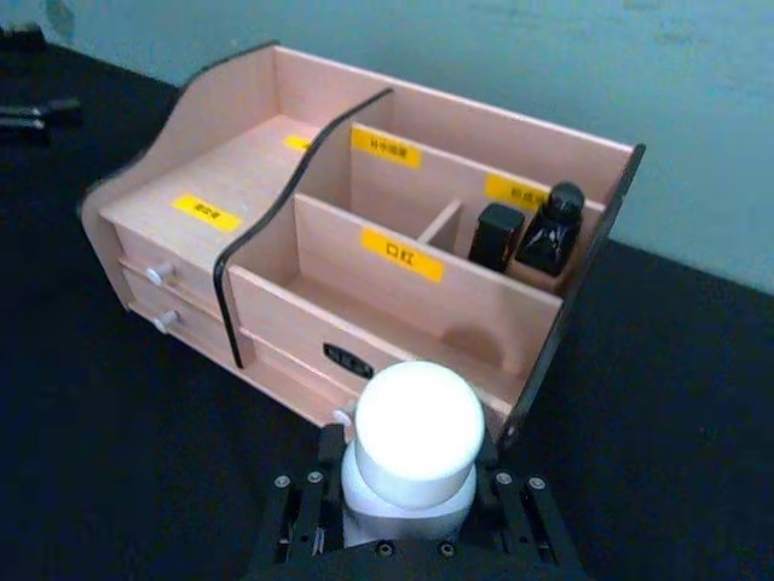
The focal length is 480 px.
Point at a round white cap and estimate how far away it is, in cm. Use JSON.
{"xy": [417, 416], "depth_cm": 12.1}
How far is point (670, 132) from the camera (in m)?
0.366
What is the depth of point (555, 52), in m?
0.375
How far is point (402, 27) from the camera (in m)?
0.427
